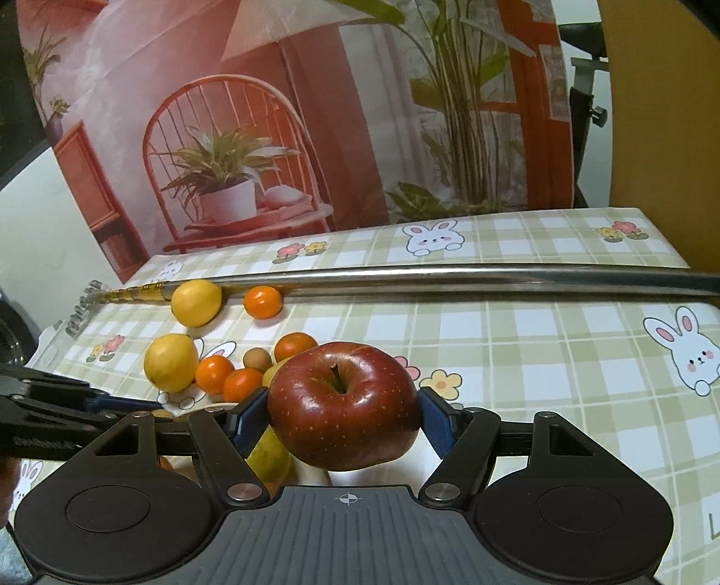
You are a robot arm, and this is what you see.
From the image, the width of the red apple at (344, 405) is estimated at 0.06 meters.
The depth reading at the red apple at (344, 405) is 0.12 meters.
